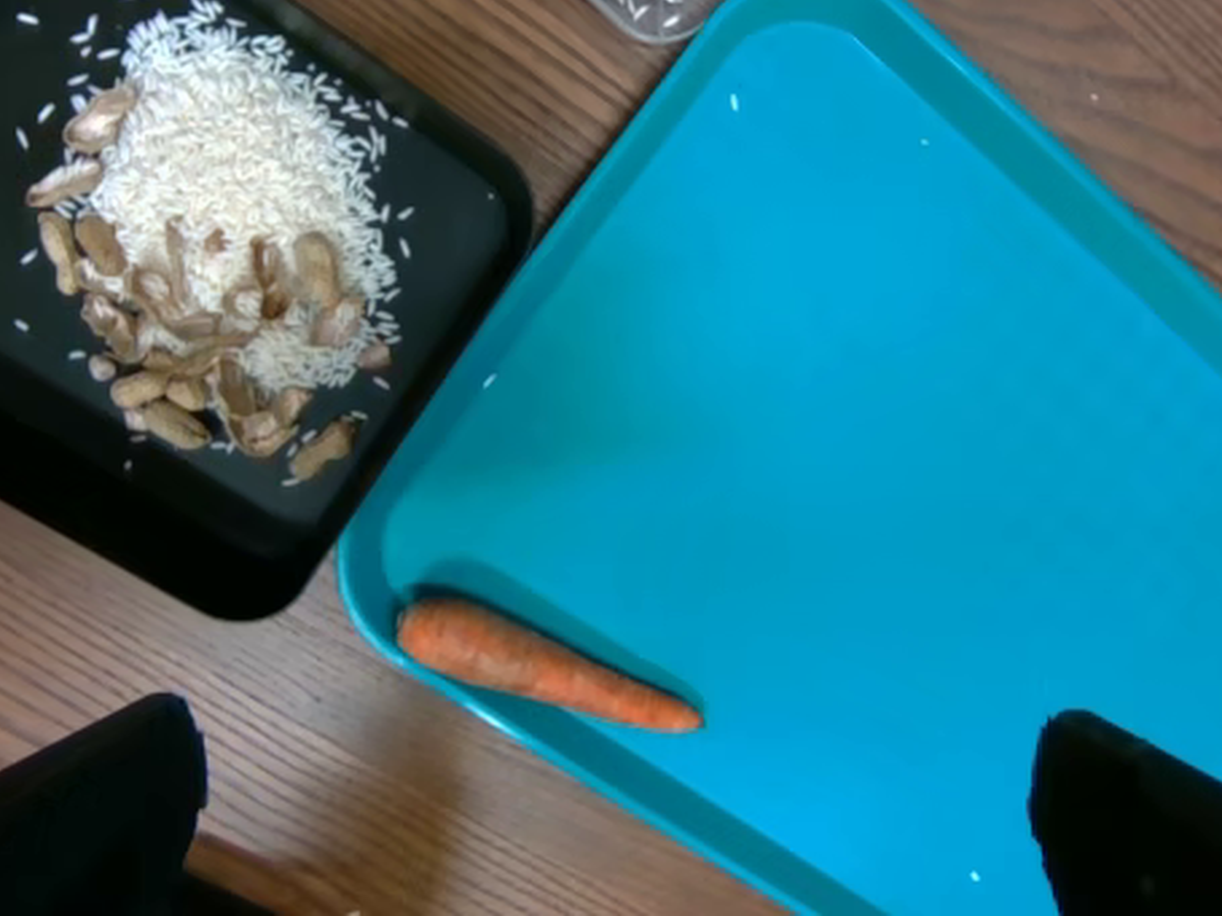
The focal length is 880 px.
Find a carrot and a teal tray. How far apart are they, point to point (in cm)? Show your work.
Carrot: pixel (460, 637), depth ≈ 31.7 cm
Teal tray: pixel (866, 447), depth ≈ 34.4 cm
Gap in the image plane ≈ 16.9 cm
Depth gap = 34.4 - 31.7 = 2.7 cm
Straight-line distance = √(gap in the image plane² + depth gap²) = √(16.9² + 2.7²) = 17.1 cm
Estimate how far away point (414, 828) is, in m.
0.364
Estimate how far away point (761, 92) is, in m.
0.311
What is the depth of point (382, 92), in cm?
30.1
